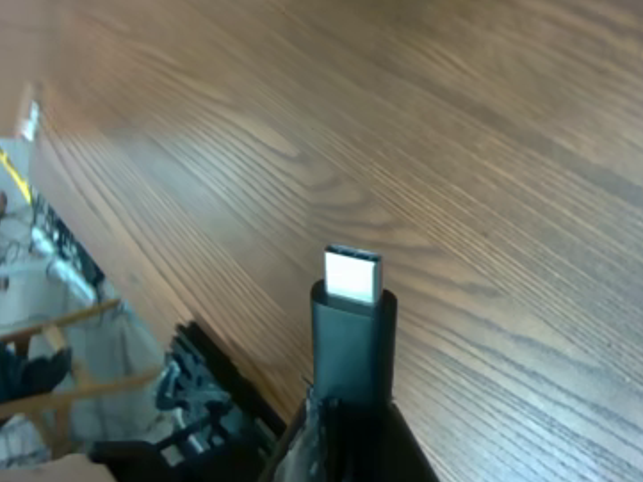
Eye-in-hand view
Along the viewing direction, how far away is pixel [52, 290]?
(A) 4745 mm
(B) 2621 mm
(C) 8592 mm
(D) 15559 mm
B
Based on this photo, what's the distance between pixel [490, 459] and pixel [446, 377]?
(A) 55 mm
(B) 27 mm
A
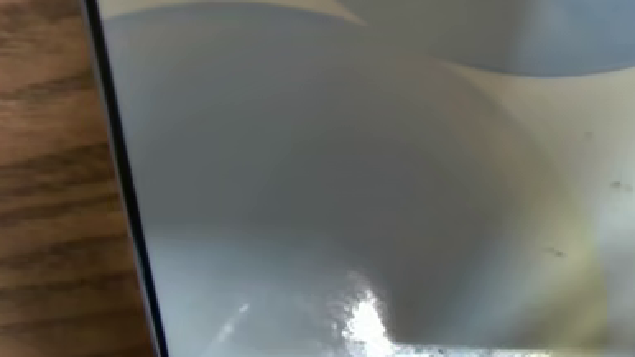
Along the viewing direction, how far away is pixel [27, 249]?
(A) 459 mm
(B) 90 mm
(C) 155 mm
(D) 267 mm
B
Based on this photo, what's the distance between pixel [438, 244] and pixel [499, 38]?
(A) 17 mm
(B) 27 mm
B
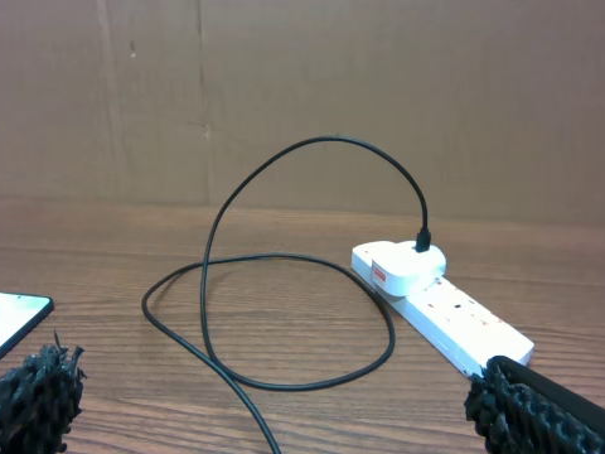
Along the viewing direction, how far away is pixel [243, 242]?
(A) 535 mm
(B) 1063 mm
A
Based on this photo, what's the distance between pixel [243, 242] and pixel [324, 278]?
(A) 326 mm
(B) 81 mm
(C) 205 mm
(D) 129 mm
D
